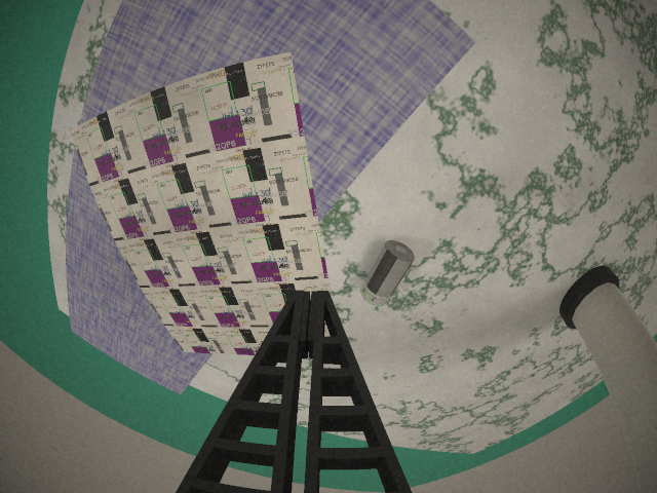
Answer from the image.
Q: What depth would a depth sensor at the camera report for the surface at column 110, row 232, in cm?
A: 24.0 cm
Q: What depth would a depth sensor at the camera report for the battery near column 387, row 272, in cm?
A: 22.1 cm
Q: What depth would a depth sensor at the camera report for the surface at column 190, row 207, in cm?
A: 22.3 cm
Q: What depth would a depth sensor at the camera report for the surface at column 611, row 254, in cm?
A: 23.1 cm
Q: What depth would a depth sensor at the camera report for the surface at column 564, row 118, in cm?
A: 16.3 cm
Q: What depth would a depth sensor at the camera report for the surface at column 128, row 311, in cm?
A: 30.7 cm
